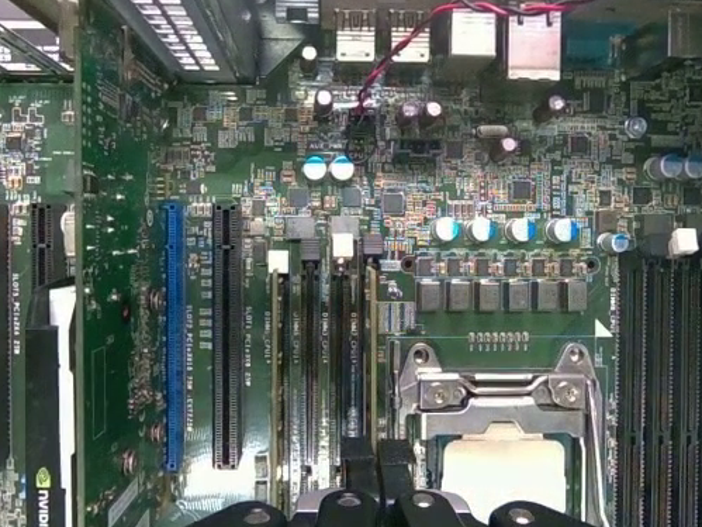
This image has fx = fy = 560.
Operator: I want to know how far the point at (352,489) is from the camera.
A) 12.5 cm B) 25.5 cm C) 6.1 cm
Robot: A
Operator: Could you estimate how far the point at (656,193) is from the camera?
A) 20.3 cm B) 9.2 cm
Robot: A
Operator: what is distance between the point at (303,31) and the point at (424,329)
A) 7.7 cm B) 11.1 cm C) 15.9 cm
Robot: B
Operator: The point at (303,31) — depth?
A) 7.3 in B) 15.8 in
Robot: A
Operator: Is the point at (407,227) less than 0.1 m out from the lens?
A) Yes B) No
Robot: B
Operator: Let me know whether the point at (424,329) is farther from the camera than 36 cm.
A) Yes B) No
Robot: B
